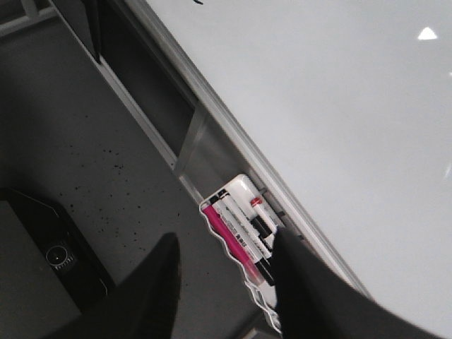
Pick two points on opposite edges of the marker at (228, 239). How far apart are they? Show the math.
Physical span ~ 13.3 cm
Endpoints: (203, 204), (260, 283)
Span in pixels = sqrt((260 - 203)**2 + (283 - 204)**2) = 97 px
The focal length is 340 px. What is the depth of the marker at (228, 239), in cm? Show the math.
Depth = focal length * physical span / span in pixels = 340 * 13.3 / 97 = 46.6 cm
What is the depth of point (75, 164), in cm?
113.1
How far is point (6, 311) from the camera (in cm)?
59.9
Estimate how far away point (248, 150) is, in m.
0.36
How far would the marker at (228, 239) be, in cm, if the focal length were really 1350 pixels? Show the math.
Depth = focal length * physical span / span in pixels = 1350 * 13.3 / 97 = 185.1 cm
